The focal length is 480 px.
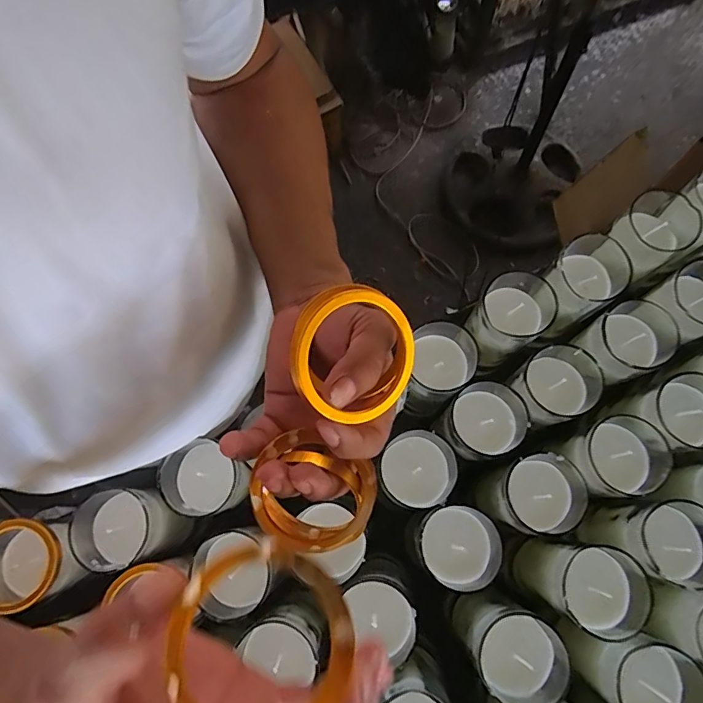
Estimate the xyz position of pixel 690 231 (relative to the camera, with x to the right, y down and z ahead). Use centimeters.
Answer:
(35.2, -12.4, 50.0)

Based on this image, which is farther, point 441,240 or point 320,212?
point 441,240

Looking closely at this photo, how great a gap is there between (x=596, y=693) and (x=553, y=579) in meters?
0.11

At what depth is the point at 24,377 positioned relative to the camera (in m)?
0.23

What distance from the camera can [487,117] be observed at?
1841mm

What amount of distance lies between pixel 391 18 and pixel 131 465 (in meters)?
1.37

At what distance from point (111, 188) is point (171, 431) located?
0.20 m

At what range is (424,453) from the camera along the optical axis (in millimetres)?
456

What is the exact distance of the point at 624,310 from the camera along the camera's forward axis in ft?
1.58

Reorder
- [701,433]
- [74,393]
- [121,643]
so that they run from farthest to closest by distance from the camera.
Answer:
1. [701,433]
2. [74,393]
3. [121,643]

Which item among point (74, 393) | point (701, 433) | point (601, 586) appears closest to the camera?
point (74, 393)

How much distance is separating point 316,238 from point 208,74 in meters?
0.12

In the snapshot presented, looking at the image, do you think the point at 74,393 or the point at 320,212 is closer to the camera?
the point at 74,393

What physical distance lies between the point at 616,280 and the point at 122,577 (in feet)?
1.82

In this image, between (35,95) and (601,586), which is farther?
(601,586)

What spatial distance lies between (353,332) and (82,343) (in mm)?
146

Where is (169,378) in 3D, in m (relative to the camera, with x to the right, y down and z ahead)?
(-0.119, 0.017, 0.314)

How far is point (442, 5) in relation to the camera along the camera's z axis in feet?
6.48

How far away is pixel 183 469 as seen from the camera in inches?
18.10

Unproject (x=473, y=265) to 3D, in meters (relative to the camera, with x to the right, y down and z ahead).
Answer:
(0.388, -0.272, 1.529)

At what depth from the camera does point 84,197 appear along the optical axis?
0.21m

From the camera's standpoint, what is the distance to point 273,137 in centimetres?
36.1

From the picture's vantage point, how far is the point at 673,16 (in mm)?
2123
